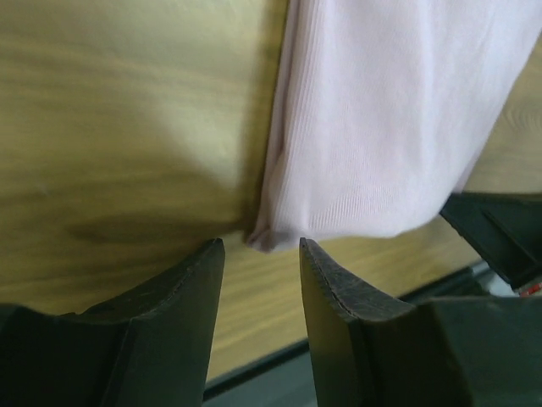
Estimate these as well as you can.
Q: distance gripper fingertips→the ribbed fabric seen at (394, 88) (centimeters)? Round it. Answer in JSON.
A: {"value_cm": 10}
